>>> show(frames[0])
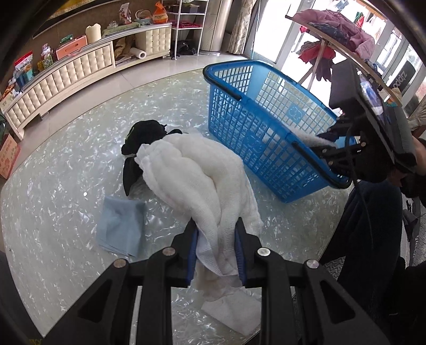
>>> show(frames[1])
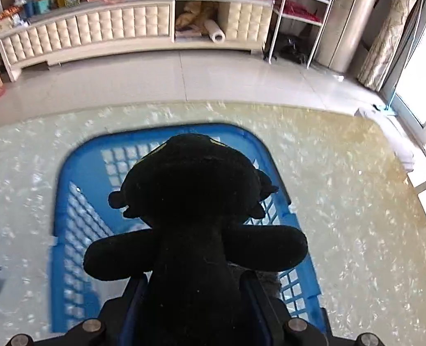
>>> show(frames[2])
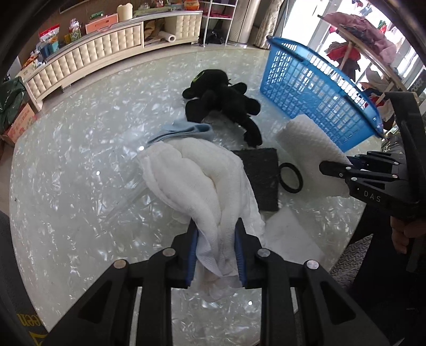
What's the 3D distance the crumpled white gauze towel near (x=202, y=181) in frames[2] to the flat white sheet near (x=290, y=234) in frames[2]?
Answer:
Approx. 13.6 centimeters
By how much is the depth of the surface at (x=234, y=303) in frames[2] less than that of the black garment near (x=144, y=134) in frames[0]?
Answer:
7.8 centimeters
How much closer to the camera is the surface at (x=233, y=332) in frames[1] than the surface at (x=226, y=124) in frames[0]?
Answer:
17.4 centimeters
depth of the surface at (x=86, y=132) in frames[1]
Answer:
Approx. 34.5 centimeters
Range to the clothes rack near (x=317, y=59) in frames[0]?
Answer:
Approx. 59.1 centimeters
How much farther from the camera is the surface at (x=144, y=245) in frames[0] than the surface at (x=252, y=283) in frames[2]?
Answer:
13.7 centimeters
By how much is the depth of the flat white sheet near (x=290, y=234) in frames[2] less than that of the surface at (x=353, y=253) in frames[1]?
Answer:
9.4 centimeters
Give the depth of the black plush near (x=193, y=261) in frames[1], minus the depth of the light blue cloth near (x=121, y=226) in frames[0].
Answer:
-11.4 centimeters
